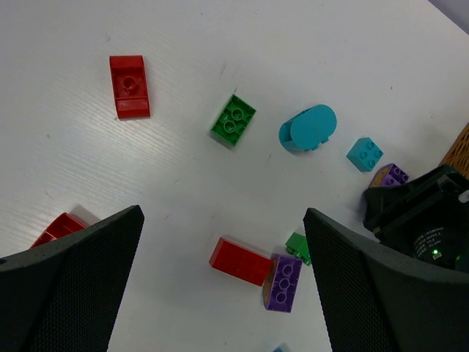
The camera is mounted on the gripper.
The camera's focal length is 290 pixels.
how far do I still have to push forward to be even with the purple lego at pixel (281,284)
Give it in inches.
~1.3 in
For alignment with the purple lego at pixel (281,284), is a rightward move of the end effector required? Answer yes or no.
yes
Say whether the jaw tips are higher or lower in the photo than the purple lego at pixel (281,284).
higher
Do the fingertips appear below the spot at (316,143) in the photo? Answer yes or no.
yes
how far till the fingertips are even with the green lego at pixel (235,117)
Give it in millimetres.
~171 mm
